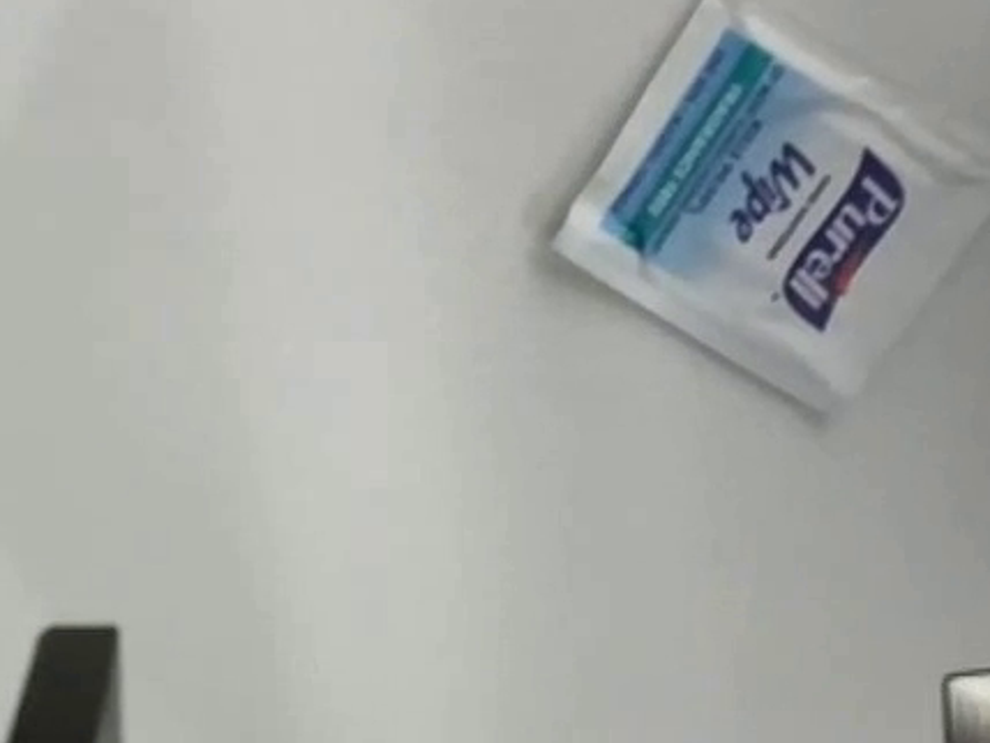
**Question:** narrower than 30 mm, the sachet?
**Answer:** no

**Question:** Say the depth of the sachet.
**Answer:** The depth is 279 mm.

